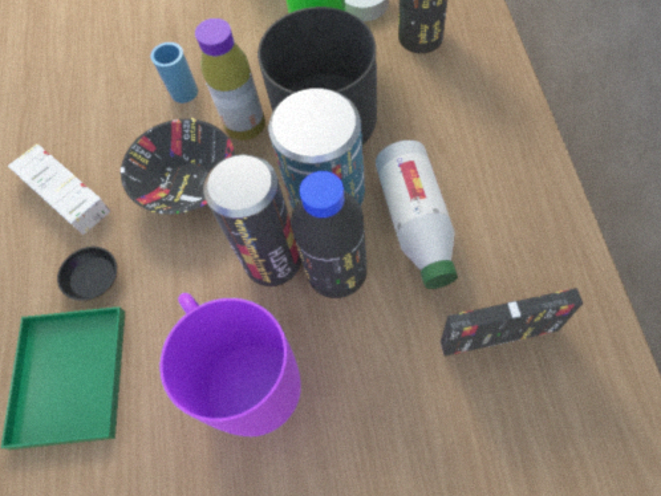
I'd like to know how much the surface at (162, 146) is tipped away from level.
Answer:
approximately 48 degrees
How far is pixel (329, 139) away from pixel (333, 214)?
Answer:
approximately 77 millimetres
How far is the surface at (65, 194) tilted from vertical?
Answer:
approximately 90 degrees
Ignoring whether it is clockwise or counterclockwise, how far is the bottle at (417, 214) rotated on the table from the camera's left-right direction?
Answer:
approximately 78 degrees
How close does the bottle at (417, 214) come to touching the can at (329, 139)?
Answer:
approximately 14 millimetres
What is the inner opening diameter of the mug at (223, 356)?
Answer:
approximately 83 millimetres
